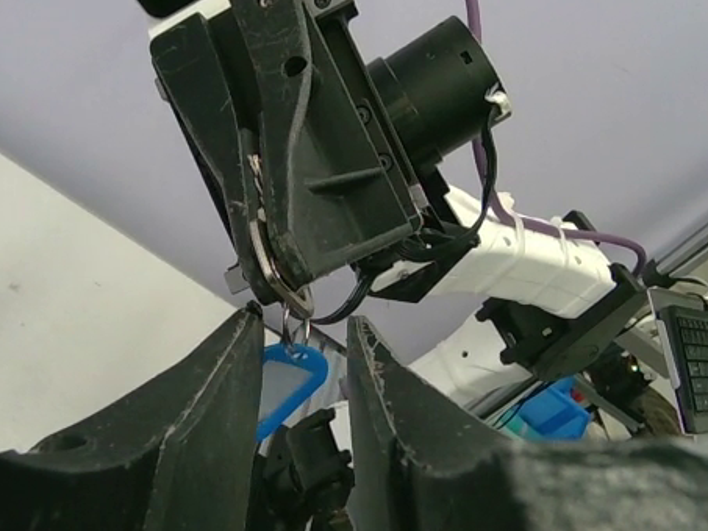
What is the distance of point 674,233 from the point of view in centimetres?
79.4

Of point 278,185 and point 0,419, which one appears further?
point 0,419

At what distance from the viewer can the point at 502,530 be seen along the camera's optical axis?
0.104ft

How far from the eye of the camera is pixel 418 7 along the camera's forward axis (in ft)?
2.264

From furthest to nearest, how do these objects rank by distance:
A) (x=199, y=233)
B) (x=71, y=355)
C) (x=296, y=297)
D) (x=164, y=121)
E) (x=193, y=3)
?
1. (x=199, y=233)
2. (x=164, y=121)
3. (x=71, y=355)
4. (x=193, y=3)
5. (x=296, y=297)

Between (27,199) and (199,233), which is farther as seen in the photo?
(199,233)

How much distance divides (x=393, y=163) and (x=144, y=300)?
64.0 cm

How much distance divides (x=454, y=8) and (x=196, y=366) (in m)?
0.670

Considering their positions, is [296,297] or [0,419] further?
[0,419]

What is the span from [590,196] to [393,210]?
63.8cm

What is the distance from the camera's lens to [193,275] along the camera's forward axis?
0.919 m

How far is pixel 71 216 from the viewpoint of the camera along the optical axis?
0.801 metres

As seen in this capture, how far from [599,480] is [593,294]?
48.5 centimetres

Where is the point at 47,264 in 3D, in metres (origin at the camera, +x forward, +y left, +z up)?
(0.725, 0.372, 0.001)

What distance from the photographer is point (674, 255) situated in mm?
780

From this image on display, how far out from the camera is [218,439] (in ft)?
0.284

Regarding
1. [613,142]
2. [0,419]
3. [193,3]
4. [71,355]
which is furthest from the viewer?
[613,142]

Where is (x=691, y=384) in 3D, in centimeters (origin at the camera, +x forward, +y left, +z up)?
(72.6, -38.8, -13.7)

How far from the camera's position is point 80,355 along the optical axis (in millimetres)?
669

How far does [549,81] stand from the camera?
71.8 cm

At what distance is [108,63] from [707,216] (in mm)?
774

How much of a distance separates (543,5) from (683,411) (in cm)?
48.2

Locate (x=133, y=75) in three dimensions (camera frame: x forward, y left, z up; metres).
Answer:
(0.772, 0.285, 0.245)
